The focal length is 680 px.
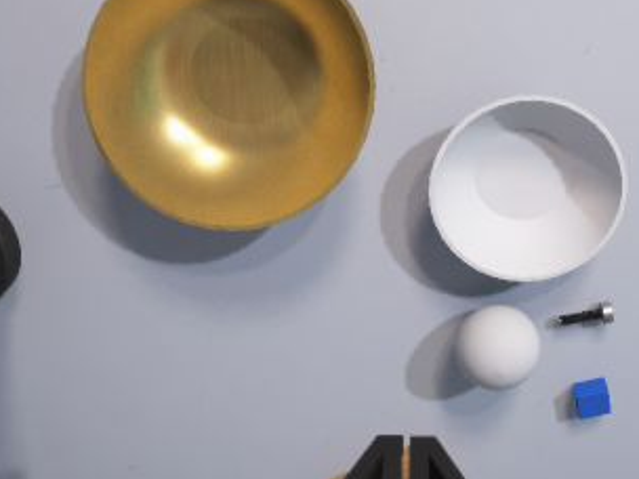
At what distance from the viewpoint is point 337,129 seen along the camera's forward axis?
0.385 m

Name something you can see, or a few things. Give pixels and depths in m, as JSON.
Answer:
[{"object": "bolt", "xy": [589, 316], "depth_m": 0.428}, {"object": "bowl", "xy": [528, 188], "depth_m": 0.405}, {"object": "block", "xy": [591, 398], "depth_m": 0.448}, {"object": "ball", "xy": [497, 347], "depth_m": 0.401}]

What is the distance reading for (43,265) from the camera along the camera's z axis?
484 mm

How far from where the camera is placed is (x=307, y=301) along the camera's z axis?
466 mm

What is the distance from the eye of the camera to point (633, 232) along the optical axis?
40.9 centimetres

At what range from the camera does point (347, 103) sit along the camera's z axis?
377 millimetres
